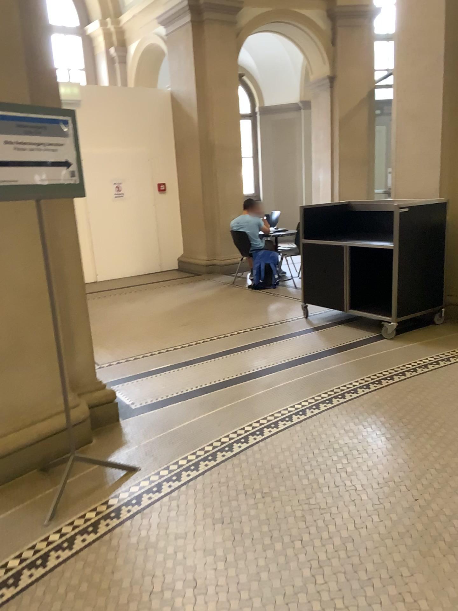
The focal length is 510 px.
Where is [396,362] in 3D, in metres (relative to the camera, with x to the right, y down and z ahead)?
(1.30, 0.46, 3.99)

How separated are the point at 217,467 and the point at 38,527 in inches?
34.7

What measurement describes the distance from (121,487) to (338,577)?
1143 millimetres

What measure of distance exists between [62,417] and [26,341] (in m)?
0.49

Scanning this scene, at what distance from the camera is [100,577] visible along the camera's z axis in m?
1.93

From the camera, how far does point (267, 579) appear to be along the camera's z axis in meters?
1.87

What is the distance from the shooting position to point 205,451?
2803 millimetres

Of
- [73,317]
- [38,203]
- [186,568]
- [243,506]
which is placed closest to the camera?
[186,568]

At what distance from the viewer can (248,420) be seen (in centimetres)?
316

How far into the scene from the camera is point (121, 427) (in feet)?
10.4

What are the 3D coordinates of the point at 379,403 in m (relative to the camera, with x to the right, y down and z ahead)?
(0.97, 0.64, 3.29)

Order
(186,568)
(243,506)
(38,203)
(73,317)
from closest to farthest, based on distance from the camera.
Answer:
(186,568)
(243,506)
(38,203)
(73,317)

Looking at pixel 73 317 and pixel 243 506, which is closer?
pixel 243 506

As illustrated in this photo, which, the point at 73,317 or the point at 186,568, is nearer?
the point at 186,568

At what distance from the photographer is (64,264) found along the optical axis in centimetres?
299

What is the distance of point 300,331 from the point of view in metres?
4.95

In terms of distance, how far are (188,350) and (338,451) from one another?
7.05ft

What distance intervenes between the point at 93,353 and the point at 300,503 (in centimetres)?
277

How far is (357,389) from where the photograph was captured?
3.53 meters

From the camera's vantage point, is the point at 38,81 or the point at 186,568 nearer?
the point at 186,568

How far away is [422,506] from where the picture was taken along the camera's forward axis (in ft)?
7.35

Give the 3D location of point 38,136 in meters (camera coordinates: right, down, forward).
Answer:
(-0.84, -0.74, 2.24)

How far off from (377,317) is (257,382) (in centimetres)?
166
